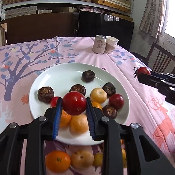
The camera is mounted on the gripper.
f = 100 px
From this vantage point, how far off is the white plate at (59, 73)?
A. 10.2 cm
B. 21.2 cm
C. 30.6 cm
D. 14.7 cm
C

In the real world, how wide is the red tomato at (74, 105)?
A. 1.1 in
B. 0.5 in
A

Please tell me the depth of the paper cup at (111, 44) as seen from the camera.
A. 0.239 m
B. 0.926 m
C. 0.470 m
C

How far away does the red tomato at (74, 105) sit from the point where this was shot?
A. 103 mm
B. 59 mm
A

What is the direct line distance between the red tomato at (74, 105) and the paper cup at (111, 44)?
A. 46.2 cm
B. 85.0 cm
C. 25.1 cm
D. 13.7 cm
A

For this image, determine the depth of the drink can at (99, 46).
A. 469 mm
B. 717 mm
A

